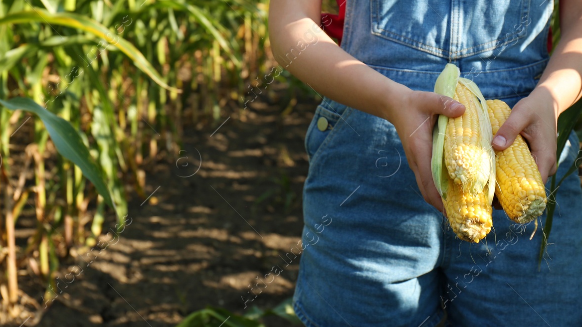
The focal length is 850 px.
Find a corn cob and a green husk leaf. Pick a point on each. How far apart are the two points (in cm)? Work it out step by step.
Corn cob: pixel (478, 139), depth: about 84.7 cm
Green husk leaf: pixel (441, 127), depth: about 85.4 cm
Gap in the image plane: about 3.7 cm
Depth gap = 85.4 - 84.7 = 0.7 cm
Straight-line distance = sqrt(gap in the image plane^2 + depth gap^2) = sqrt(3.7^2 + 0.7^2) = 3.8 cm
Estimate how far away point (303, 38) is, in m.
0.979
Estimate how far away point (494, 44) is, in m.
1.009
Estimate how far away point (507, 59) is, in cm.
101.0
